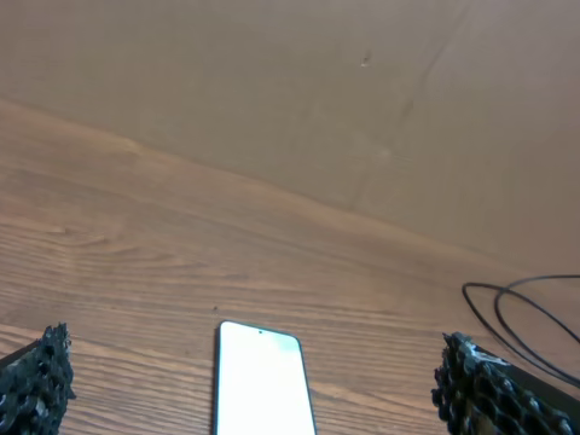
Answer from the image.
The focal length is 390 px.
distance from fingertips to the phone: 22 cm
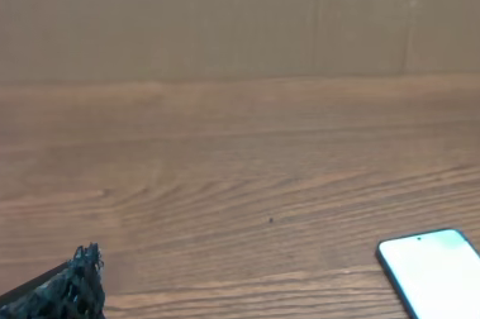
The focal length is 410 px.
distance from fingertips to the phone: 24 cm
